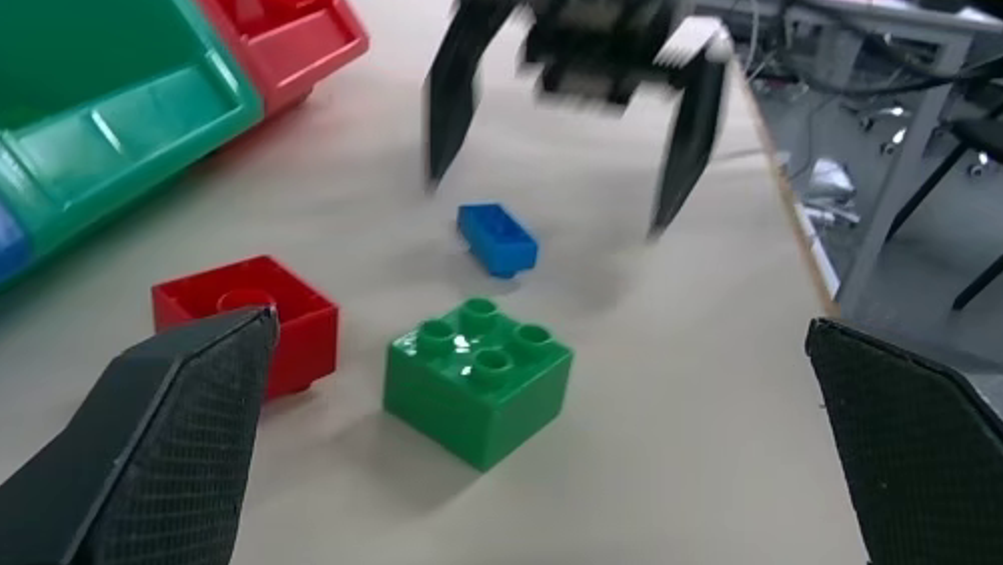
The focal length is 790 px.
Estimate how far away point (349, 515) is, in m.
0.165
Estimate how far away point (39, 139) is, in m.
0.198
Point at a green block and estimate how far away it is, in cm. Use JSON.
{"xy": [477, 377], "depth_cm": 17.7}
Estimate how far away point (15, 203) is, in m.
0.181
